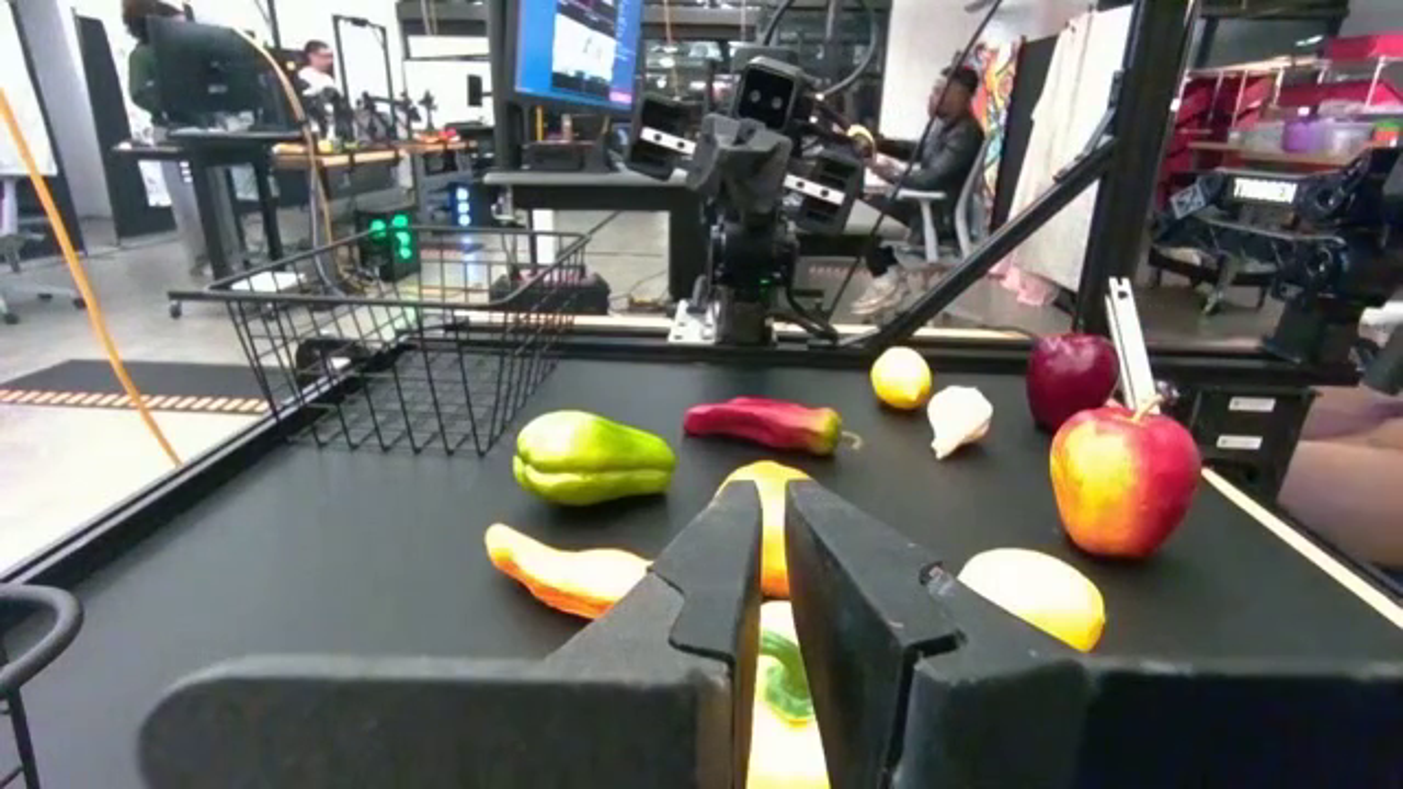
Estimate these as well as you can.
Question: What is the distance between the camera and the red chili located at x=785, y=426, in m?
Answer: 0.540 m

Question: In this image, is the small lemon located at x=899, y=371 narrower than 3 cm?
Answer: Nope

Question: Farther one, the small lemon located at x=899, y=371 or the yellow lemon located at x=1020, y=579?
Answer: The small lemon

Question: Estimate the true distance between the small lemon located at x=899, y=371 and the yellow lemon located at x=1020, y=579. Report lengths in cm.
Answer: 32.6 cm

